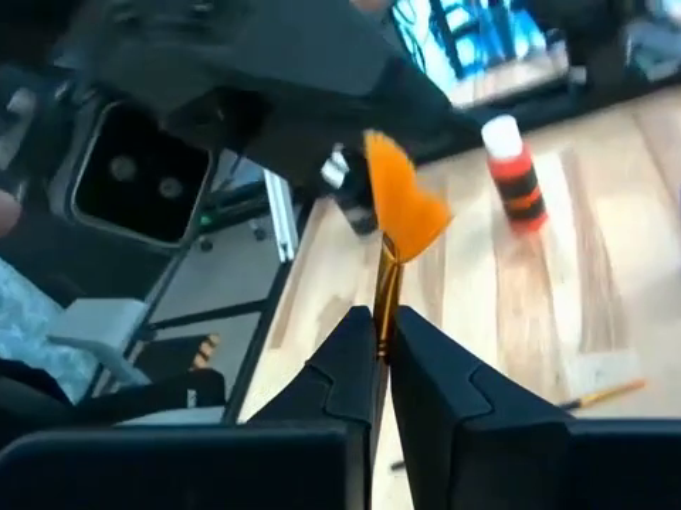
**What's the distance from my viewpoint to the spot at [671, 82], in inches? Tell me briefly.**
Its depth is about 17.0 inches.

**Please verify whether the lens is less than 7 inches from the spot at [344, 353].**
Yes

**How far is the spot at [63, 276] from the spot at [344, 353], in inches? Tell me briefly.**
Estimated: 91.4 inches.

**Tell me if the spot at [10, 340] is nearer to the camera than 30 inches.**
No

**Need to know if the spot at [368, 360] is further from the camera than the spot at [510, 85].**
No

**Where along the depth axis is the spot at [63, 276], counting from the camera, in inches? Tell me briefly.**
I'd say 80.6 inches.

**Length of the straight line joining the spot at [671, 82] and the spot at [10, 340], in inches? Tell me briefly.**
83.0 inches or so.

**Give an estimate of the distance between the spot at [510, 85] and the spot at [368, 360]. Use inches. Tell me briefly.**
Close to 23.3 inches.

